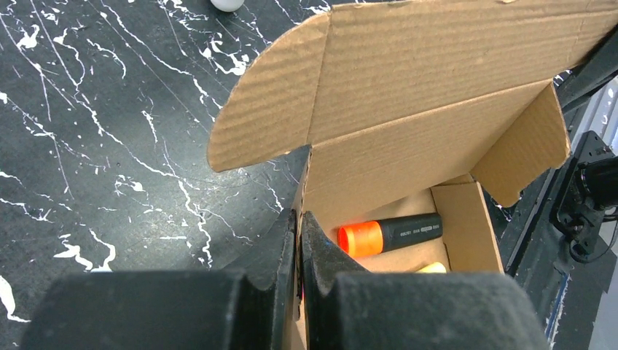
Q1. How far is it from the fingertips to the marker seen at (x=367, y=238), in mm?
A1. 118 millimetres

